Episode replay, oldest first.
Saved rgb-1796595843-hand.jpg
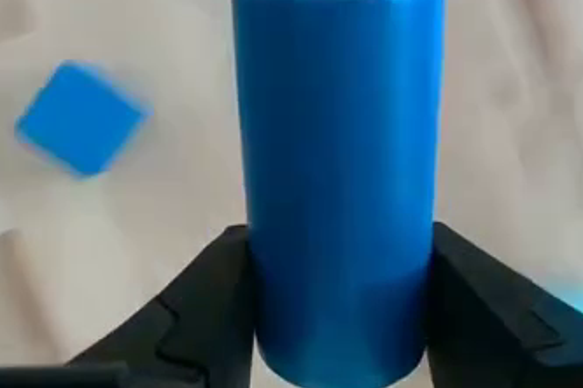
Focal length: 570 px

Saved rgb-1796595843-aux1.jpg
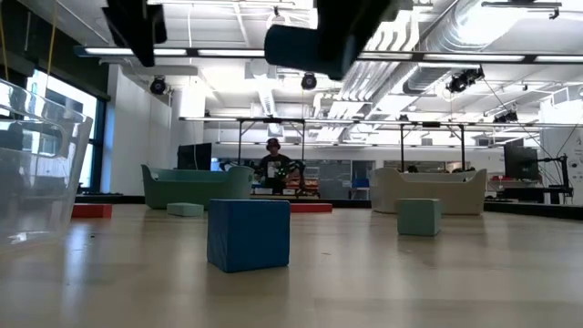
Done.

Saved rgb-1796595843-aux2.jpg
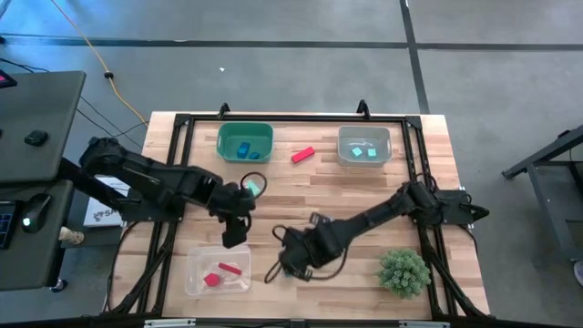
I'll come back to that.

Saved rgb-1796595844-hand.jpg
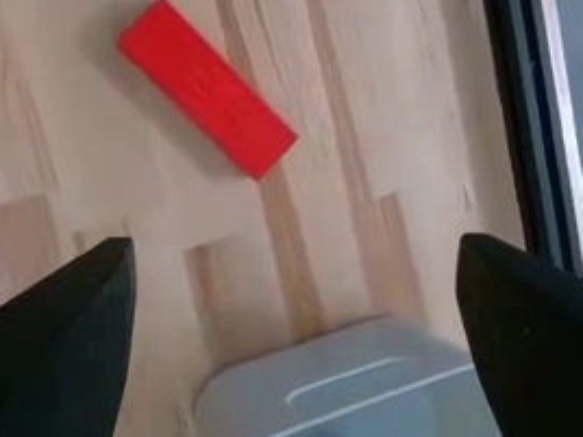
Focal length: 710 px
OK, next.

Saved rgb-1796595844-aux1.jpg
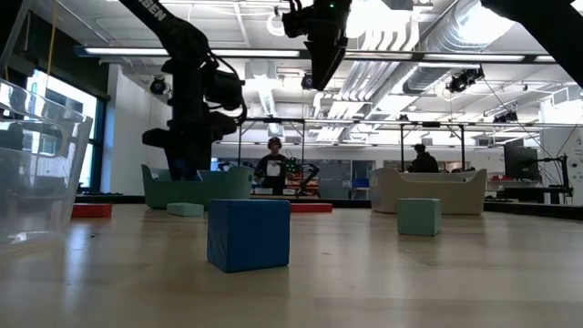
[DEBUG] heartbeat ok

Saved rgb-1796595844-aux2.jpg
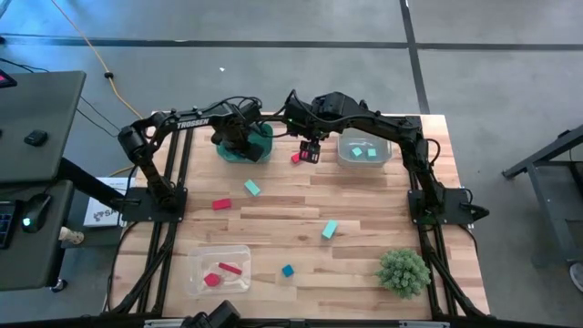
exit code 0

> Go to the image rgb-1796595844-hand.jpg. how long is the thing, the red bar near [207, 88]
3.6 in or so.
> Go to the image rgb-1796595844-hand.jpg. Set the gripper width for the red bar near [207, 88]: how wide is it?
1.2 in
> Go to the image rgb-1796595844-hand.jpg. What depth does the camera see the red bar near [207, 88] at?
The camera is 12.5 in from the red bar near [207, 88].
